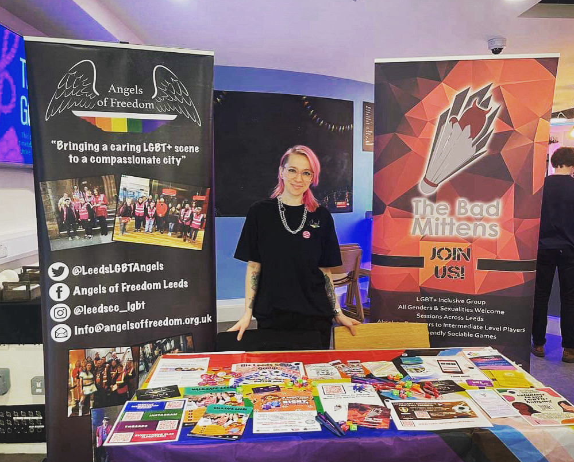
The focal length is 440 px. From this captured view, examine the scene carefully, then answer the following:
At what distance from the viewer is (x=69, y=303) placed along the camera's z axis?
1.98 m

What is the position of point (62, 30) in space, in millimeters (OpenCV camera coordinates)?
(-1573, -1407, 3076)

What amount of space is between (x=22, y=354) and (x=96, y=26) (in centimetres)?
218

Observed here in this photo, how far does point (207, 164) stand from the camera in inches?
83.6

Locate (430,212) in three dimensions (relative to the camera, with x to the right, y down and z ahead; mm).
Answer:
(784, -104, 2405)

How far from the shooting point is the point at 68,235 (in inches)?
77.1

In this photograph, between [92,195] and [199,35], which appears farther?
[199,35]

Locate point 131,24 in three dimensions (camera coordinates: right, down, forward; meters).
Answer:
(-1.20, -1.60, 3.40)

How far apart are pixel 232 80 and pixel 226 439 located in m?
3.99

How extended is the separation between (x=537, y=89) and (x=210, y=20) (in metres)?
2.33

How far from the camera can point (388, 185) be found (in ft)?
8.07

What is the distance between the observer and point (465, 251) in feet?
7.78

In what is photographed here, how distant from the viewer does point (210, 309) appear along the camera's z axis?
7.16ft

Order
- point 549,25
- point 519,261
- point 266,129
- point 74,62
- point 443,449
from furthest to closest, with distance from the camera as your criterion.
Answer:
1. point 266,129
2. point 549,25
3. point 519,261
4. point 74,62
5. point 443,449

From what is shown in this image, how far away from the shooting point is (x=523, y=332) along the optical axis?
235 cm

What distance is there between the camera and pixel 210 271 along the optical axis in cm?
217

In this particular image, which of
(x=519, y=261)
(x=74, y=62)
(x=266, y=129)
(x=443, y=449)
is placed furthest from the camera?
(x=266, y=129)

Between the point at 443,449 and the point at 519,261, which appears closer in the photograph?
the point at 443,449

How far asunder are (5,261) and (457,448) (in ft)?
8.56

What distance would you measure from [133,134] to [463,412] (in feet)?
5.66

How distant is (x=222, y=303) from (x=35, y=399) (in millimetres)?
2373

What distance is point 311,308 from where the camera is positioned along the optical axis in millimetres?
2089

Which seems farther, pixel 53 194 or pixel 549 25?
pixel 549 25
